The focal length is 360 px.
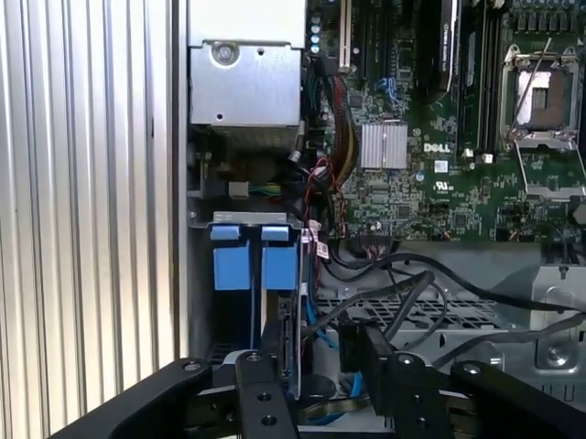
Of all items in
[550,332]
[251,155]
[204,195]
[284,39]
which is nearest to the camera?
[284,39]

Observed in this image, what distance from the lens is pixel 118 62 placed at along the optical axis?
366 mm

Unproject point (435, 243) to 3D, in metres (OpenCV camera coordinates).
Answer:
(0.148, 0.020, 0.374)

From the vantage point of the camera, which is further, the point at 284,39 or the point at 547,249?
the point at 547,249

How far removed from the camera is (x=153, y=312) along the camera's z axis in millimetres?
384

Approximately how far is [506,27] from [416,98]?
10.9cm

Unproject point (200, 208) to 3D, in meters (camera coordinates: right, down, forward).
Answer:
(-0.057, -0.010, 0.228)

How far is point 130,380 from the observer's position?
1.263 feet

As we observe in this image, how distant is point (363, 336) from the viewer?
0.15 m

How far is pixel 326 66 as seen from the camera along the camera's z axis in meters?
0.28

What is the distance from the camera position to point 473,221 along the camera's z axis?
36.3 cm

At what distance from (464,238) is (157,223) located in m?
0.32

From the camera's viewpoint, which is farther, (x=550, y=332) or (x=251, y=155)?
(x=251, y=155)

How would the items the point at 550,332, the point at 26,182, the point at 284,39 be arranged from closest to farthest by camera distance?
the point at 284,39
the point at 550,332
the point at 26,182

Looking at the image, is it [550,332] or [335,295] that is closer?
[550,332]

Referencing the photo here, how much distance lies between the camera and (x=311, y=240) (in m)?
0.30

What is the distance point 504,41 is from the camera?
345 mm

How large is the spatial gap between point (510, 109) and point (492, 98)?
0.095 ft

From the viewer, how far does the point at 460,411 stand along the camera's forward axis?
0.336 feet

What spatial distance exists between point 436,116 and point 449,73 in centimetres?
7.2

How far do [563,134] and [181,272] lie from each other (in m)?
0.38

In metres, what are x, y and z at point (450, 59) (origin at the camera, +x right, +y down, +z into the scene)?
(0.124, -0.128, 0.280)

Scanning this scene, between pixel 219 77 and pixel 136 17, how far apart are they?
23.5 cm
